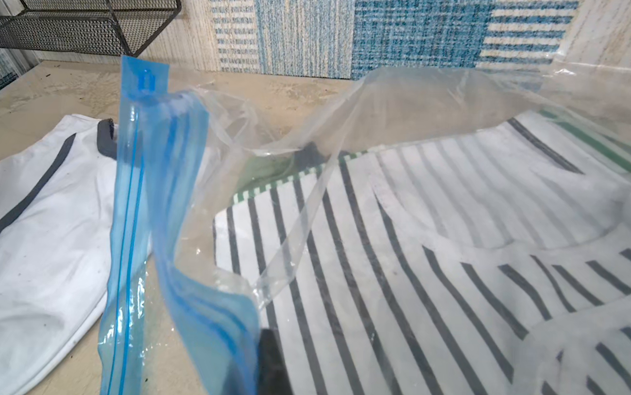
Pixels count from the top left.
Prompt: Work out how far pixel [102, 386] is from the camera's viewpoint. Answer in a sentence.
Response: That's 208 mm.

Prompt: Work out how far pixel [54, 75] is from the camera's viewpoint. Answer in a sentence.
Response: That's 498 mm.

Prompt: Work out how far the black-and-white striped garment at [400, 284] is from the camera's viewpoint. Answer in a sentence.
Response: That's 244 mm.

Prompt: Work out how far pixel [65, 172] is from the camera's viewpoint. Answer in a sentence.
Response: That's 317 mm.

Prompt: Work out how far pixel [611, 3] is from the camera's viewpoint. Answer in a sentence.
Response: That's 358 mm.

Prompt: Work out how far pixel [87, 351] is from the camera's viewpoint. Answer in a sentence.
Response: That's 221 mm.

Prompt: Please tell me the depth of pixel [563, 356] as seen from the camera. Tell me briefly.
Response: Roughly 218 mm.

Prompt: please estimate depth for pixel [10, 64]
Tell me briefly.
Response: Estimated at 543 mm.

